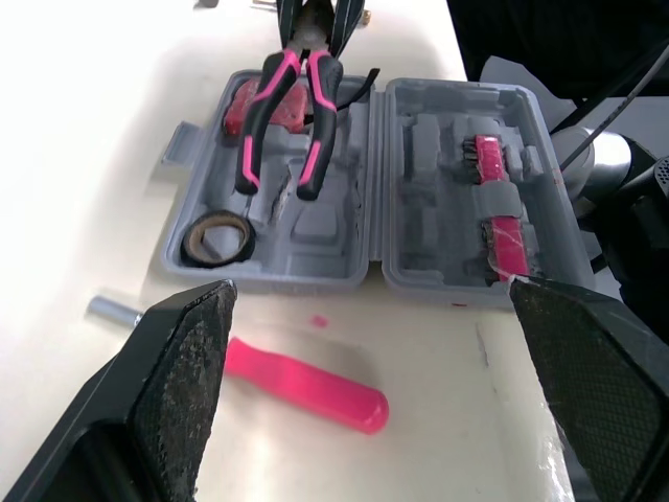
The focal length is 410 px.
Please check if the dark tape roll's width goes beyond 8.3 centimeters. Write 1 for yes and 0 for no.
0
